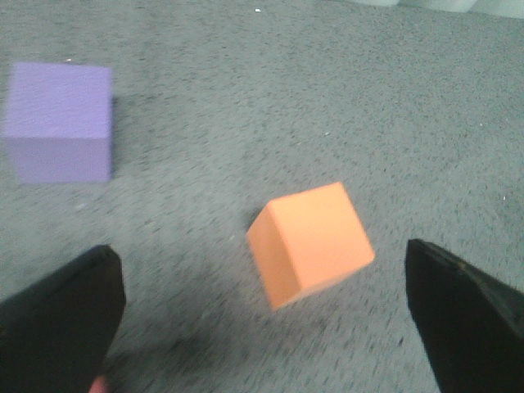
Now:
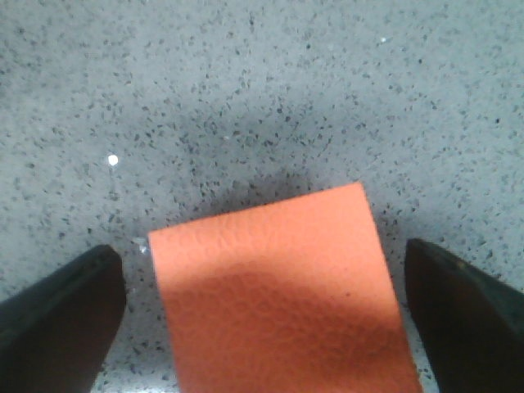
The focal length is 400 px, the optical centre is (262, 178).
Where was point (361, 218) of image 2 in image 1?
[338, 192]
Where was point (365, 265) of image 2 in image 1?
[342, 207]
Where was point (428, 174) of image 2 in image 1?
[353, 194]
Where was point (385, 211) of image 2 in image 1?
hidden
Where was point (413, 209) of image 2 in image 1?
hidden
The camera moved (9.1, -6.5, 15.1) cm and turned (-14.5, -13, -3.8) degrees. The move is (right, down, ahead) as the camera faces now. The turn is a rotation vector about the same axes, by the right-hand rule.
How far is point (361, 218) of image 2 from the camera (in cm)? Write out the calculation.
Match in image 1: (338, 192)
Lens distortion: small
Corrected for the turn = (338, 192) rotated by (14.5, 13, 3.8) degrees = (444, 95)
Shift in y = 95 - 218 = -123 px
Pixels from centre = 95 - 178 = -83 px
Depth = (focal length * move down - pixels from centre * move ahead) / shift = (400 * (-6.5) - (-83) * 15.1) / (-123) = (-2600 - (-1253.3)) / (-123) = -1346.7 / (-123) = 10.9 cm
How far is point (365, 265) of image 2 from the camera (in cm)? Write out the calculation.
Match in image 1: (342, 207)
Lens distortion: small
Corrected for the turn = (342, 207) rotated by (14.5, 13, 3.8) degrees = (446, 112)
Shift in y = 112 - 265 = -153 px
Pixels from centre = 112 - 178 = -66 px
Depth = (focal length * move down - pixels from centre * move ahead) / shift = (400 * (-6.5) - (-66) * 15.1) / (-153) = (-2600 - (-996.6)) / (-153) = -1603.4 / (-153) = 10.5 cm
